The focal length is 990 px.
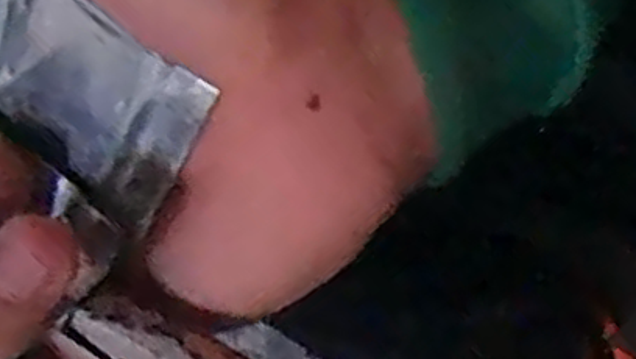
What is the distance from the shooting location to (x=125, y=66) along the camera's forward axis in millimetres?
193

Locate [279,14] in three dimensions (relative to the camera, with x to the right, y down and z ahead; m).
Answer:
(-0.007, -0.029, 0.176)

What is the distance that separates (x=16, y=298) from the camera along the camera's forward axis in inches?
7.29

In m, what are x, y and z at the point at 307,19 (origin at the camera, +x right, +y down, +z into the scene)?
(-0.002, -0.029, 0.177)

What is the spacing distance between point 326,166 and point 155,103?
1.42 inches

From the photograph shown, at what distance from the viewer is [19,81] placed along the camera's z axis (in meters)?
0.209

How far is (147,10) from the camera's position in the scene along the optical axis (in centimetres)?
17.9

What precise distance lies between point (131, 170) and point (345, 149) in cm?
4.8

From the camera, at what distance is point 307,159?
0.184 m

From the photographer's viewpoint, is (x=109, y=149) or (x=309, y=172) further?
(x=109, y=149)

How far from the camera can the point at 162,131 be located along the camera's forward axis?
19.7 centimetres

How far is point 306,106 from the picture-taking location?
0.181 m

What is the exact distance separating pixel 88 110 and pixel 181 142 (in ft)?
0.072

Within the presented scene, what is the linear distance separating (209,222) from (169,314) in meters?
0.024

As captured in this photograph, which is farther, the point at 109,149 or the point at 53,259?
the point at 109,149

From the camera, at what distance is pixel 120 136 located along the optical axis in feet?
0.664

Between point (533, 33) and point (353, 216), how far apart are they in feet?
0.170

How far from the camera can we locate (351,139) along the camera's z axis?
184 millimetres

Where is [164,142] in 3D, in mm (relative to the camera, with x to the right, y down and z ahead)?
(-30, -7, 198)
